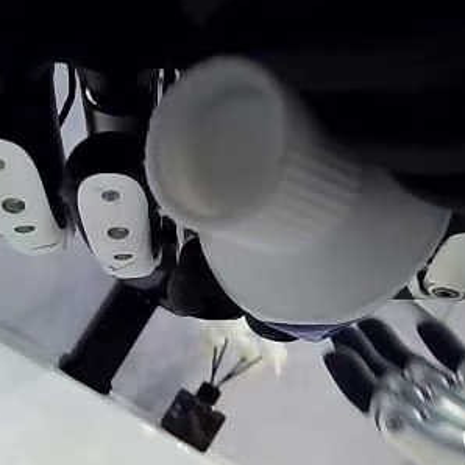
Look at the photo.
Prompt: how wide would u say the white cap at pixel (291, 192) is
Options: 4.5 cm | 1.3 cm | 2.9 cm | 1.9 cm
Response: 4.5 cm

